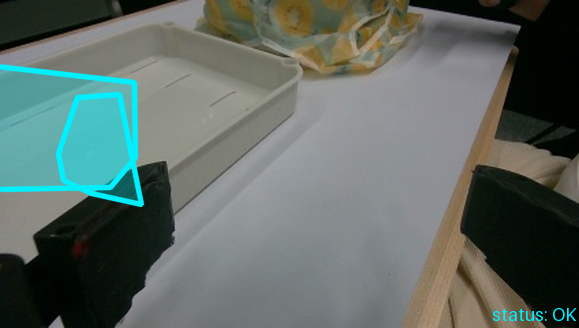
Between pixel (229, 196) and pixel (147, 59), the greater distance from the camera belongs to pixel (147, 59).
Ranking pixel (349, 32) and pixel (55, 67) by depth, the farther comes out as pixel (349, 32).
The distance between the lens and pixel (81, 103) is 0.276 m.
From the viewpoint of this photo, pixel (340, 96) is 0.298 m away.
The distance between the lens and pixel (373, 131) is 0.258 m.
